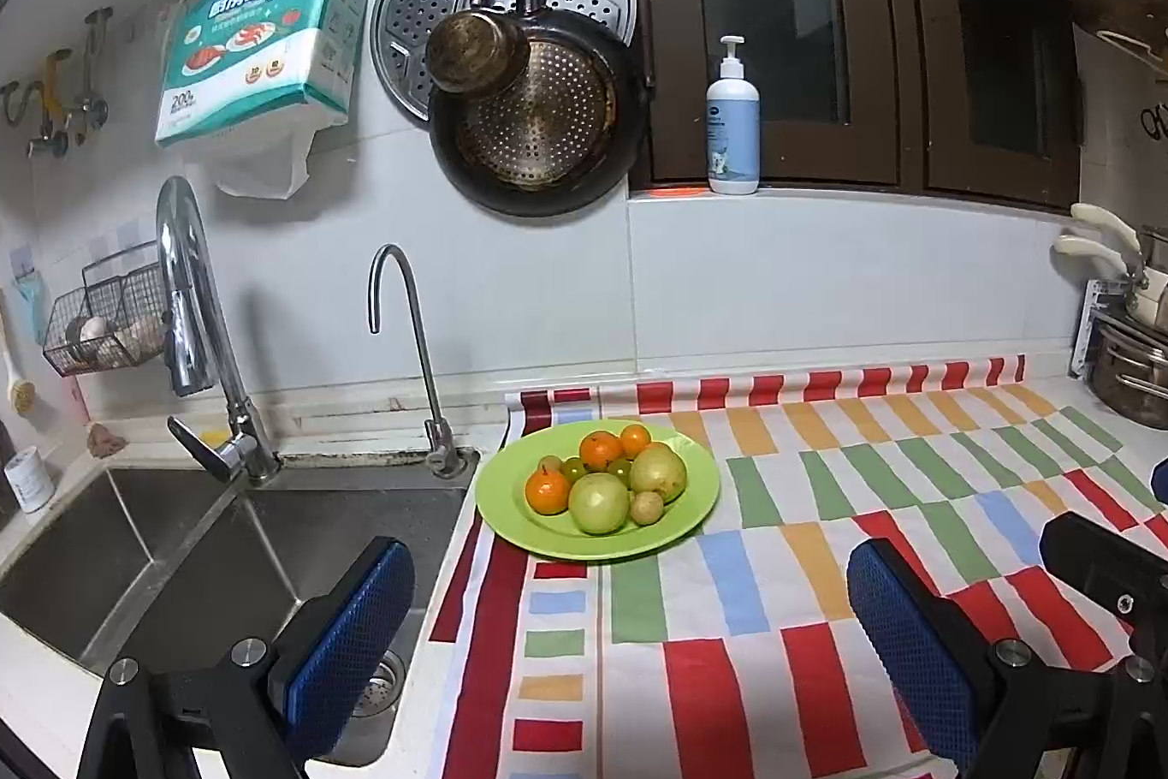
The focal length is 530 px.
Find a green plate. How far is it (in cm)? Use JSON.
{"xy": [500, 499], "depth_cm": 44.3}
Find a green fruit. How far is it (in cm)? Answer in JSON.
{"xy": [601, 496], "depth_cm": 40.1}
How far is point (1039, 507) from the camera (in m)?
0.384
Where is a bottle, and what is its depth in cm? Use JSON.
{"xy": [733, 101], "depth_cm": 49.7}
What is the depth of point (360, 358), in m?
0.595
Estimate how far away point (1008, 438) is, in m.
0.499
